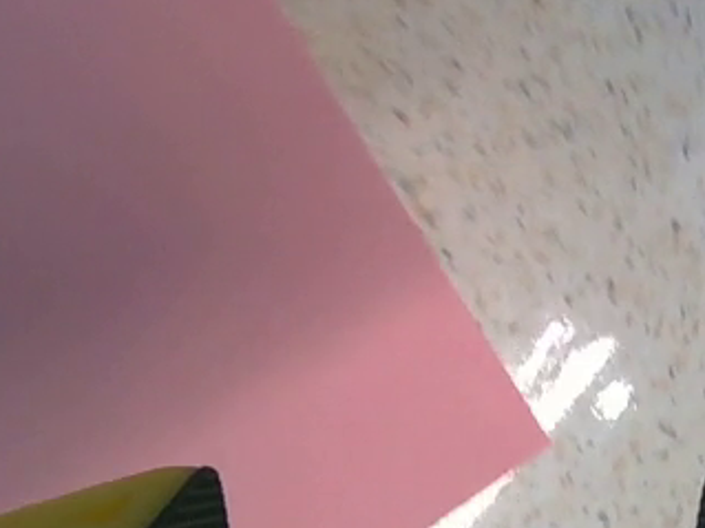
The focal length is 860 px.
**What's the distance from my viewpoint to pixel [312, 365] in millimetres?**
About 190 mm

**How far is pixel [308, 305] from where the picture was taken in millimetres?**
About 189 mm

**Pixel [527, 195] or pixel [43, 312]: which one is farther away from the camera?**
Pixel [527, 195]

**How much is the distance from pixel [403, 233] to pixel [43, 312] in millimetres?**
About 76 mm

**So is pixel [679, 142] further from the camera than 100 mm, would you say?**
Yes

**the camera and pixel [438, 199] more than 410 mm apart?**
No

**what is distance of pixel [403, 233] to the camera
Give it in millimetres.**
About 196 mm

